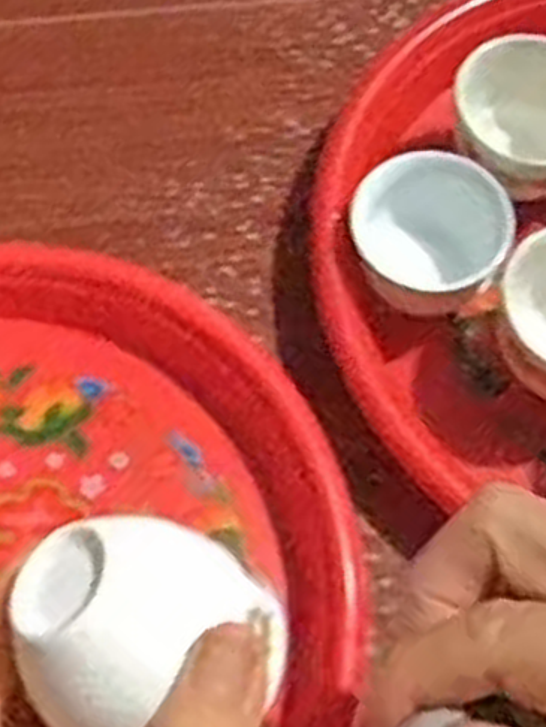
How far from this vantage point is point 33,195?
0.456 meters

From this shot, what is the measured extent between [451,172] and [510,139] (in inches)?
1.79

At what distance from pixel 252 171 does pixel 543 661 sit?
26.3 centimetres

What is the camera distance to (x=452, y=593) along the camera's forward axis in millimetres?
285

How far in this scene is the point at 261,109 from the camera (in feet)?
1.581

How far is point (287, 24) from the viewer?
49.5 cm

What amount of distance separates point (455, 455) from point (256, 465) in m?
0.066

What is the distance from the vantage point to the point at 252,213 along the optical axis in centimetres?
46.5

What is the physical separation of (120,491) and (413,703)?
0.169 meters

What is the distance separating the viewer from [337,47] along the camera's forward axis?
0.492 meters

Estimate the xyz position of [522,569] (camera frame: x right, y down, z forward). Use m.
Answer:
(0.056, 0.045, 0.278)

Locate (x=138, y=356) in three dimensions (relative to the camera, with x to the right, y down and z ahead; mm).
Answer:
(-47, -3, 428)

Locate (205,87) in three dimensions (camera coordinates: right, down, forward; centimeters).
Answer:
(-2.8, -11.4, 48.3)

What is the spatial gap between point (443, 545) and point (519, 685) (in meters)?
0.041

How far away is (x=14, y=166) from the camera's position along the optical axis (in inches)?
18.06

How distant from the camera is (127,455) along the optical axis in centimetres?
42.0

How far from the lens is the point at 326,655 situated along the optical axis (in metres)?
0.380

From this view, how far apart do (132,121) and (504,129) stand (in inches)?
5.84
